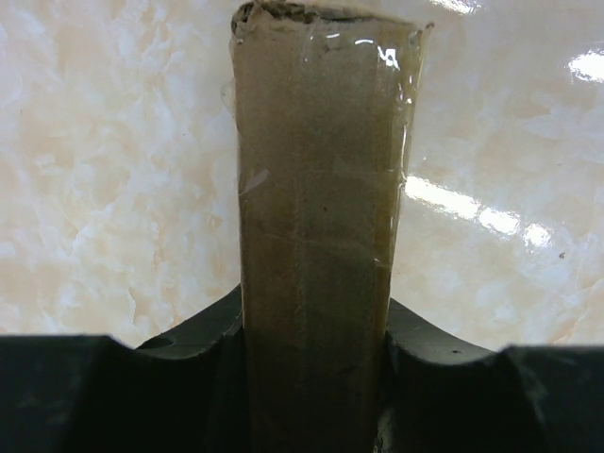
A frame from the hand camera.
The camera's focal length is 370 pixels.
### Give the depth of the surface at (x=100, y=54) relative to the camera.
8.1 inches

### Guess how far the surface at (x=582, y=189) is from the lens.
7.2 inches

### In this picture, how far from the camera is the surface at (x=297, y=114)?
2.8 inches

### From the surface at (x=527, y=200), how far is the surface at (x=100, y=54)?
9.7 inches

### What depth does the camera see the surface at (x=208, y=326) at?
3.4 inches

